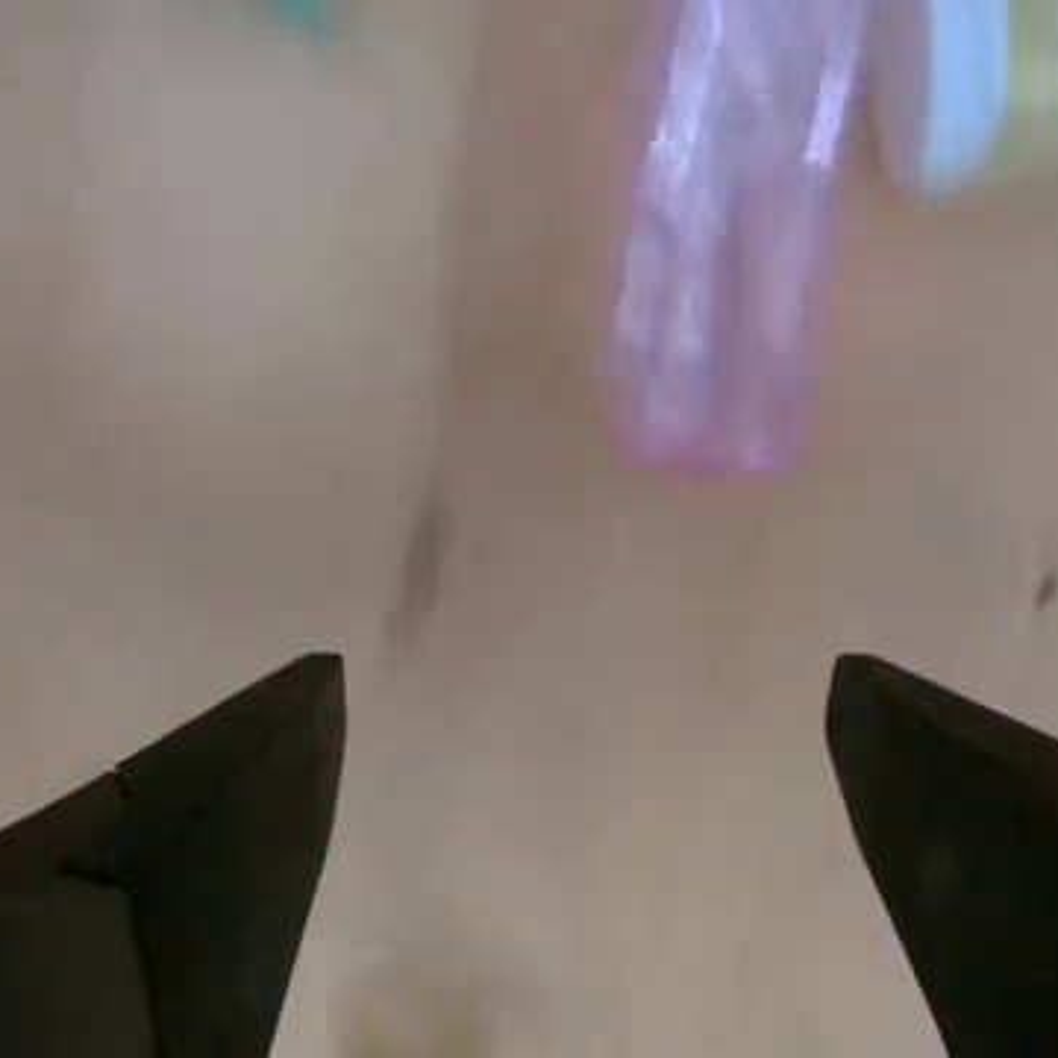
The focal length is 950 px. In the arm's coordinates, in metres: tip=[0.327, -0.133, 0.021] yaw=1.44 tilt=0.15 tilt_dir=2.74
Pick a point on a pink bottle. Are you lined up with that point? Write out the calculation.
Pink bottle: pixel (742, 160)
Spot straight below the gripper: (560, 628)
Gap right in the image ≈ 0.023 m
Gap up in the image ≈ 0.065 m
Image right, in the arm's axes = (cos(yaw), sin(yaw)) = (cos(1.44), sin(1.44)) = (0.130, 0.991)
Image up, in the arm's axes = (-sin(yaw), cos(yaw)) = (-0.991, 0.130)
Move = gap right · image right + gap up · image up = 0.023 · (0.130, 0.991) + 0.065 · (-0.991, 0.130) = (-0.061, 0.031) m
Target = tip + move = (0.327, -0.133) + (-0.061, 0.031) = (0.266, -0.102) m
Length of the move = √((-0.061)² + 0.031²) = 0.068 m
Lined up (within 0.02 m)? 0.068 ≥ 0.02, so no
